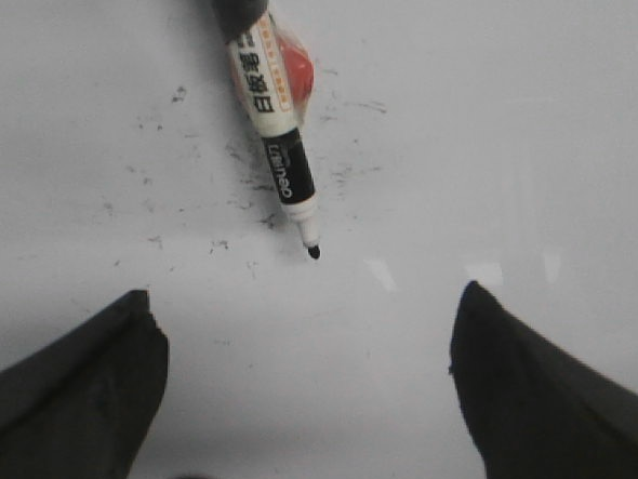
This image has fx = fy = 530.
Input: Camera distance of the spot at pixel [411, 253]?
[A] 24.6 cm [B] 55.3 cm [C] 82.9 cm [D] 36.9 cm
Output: A
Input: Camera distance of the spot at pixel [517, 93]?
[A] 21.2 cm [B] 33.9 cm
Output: A
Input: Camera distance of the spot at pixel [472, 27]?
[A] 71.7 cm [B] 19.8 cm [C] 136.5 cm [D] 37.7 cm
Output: B
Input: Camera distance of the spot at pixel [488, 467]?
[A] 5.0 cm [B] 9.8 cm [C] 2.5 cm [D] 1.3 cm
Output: B
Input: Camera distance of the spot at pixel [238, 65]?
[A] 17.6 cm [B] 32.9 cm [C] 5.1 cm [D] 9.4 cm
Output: A
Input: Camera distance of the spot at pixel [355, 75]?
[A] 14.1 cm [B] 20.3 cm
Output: B
